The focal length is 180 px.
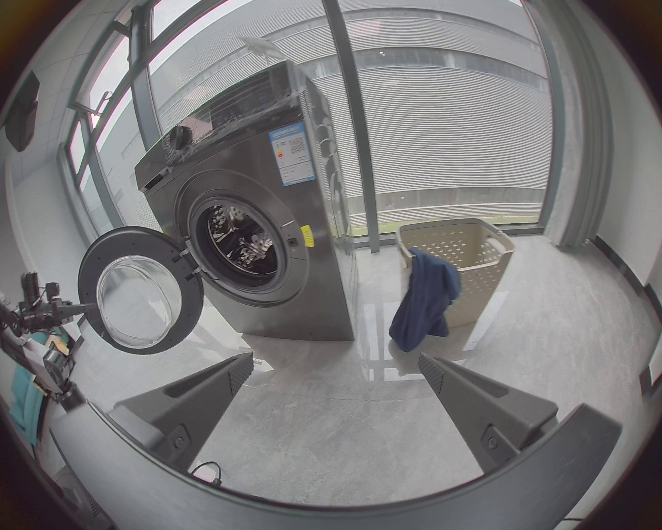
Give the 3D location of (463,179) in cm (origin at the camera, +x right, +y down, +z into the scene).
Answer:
(84.9, -54.9, 92.5)

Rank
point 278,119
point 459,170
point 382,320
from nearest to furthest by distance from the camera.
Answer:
point 278,119, point 382,320, point 459,170

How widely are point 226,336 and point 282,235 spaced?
2.381ft

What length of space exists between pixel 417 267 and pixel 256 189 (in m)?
0.426

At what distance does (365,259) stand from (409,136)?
791 millimetres

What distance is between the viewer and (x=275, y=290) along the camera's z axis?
54.9 centimetres

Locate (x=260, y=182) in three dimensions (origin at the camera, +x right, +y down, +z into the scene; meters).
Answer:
(-0.149, -0.173, 0.342)

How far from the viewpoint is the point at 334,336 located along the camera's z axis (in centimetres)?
65.9

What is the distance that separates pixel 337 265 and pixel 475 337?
2.038 ft

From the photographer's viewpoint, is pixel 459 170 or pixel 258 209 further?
pixel 459 170

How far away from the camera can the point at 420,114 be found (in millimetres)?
756

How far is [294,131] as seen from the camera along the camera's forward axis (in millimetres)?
275

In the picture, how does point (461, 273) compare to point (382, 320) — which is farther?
point (382, 320)

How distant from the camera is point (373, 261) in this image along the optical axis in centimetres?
108.3

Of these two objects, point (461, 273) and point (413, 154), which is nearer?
point (461, 273)

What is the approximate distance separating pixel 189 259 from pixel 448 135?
4.623ft

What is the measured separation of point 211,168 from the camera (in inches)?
12.98

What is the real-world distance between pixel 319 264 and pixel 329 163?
25.4cm

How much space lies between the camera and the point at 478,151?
800mm

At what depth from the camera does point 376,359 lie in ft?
1.964

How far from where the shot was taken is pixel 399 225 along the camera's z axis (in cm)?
117.9

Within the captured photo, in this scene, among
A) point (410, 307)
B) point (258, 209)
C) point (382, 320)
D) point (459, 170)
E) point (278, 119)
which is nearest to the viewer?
point (278, 119)

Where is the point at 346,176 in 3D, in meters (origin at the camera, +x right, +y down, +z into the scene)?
(0.088, -0.519, 0.994)
